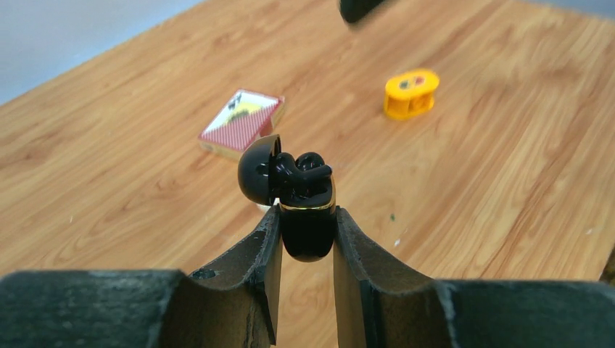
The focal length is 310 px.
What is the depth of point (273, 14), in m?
0.545
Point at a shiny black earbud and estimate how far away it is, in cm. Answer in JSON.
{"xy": [285, 177], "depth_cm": 12.0}
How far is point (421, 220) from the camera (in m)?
0.289
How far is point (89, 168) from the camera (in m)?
0.369
